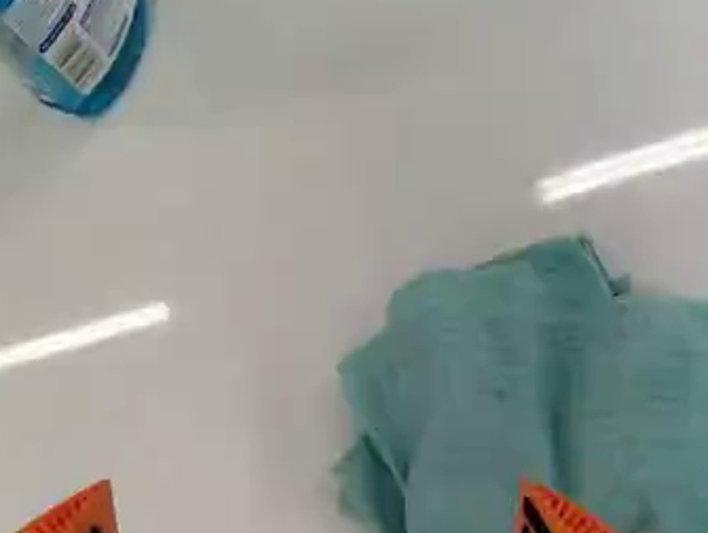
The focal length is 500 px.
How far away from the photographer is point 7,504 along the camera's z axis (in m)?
0.297

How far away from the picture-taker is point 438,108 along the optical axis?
340mm

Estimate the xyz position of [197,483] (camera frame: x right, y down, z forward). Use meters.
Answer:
(-0.097, 0.132, 0.284)

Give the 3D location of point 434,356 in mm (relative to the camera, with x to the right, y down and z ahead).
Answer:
(39, 44, 247)

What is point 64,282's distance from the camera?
34.5 centimetres

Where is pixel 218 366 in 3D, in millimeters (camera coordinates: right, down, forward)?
(-86, 62, 307)

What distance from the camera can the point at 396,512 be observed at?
25.0 centimetres

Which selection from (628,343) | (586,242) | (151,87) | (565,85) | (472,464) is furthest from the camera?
(151,87)

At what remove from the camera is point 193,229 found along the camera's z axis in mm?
342

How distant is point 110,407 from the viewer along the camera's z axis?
12.16 inches

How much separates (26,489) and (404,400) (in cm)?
26.4

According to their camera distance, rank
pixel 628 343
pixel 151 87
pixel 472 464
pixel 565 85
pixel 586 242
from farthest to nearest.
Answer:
pixel 151 87, pixel 565 85, pixel 586 242, pixel 628 343, pixel 472 464

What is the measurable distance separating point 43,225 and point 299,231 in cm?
19.4

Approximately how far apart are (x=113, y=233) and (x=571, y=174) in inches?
11.51

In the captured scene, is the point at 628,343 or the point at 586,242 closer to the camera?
the point at 628,343

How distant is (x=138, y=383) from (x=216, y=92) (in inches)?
8.13

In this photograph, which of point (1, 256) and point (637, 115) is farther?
point (1, 256)

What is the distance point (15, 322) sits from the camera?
0.341 m

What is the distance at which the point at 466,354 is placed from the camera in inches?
9.58

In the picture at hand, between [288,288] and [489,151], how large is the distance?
143 mm

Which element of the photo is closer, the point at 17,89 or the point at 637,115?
the point at 637,115

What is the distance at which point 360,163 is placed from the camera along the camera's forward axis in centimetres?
33.8

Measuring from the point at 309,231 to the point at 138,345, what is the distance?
135 mm
